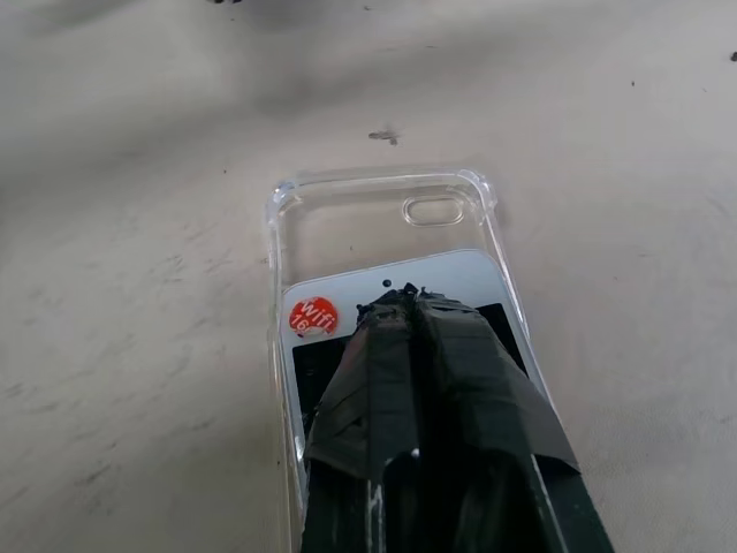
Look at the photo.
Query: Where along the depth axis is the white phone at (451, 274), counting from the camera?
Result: 10.4 cm
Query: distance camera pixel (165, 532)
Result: 8.7 cm
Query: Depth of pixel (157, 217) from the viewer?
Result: 11.3 cm
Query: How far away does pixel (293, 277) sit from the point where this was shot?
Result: 10.8 cm
